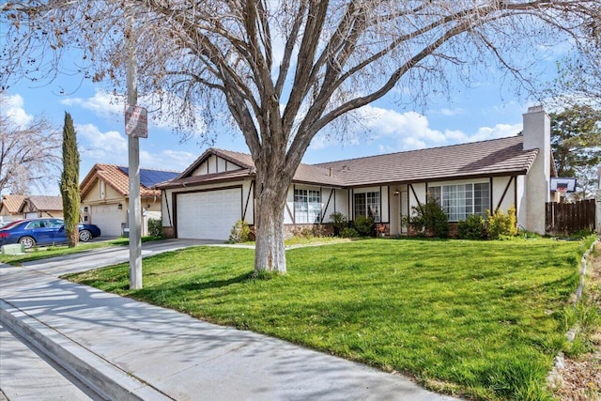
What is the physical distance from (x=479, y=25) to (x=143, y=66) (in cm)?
619

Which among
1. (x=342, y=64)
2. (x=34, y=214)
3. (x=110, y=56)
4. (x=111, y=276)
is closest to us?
(x=110, y=56)

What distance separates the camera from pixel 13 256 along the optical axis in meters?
14.8

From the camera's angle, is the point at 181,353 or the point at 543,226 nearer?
the point at 181,353

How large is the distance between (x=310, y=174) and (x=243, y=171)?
4400 mm

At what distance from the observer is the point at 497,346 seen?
149 inches

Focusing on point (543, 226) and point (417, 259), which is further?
point (543, 226)

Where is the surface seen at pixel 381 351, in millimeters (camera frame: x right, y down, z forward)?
(838, 1559, 3879)

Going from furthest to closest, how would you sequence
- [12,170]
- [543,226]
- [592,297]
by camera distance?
[12,170] → [543,226] → [592,297]

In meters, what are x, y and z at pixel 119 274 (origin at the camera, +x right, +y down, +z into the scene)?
(-4.43, 1.82, 9.21)

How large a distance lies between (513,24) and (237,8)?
520 cm

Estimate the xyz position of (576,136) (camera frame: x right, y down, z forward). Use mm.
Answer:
(6349, -1471, 8664)

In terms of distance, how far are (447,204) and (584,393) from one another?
47.9ft

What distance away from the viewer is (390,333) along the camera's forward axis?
432 centimetres

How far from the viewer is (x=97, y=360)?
4211 mm

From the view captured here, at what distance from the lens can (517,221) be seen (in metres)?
15.1

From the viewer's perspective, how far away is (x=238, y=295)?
6.50m

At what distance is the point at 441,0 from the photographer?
6070 millimetres

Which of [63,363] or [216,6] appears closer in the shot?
[63,363]

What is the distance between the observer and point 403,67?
713 centimetres

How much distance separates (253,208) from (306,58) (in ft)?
32.1

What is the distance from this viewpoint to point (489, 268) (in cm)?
729

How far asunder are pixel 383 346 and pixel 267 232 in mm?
3906
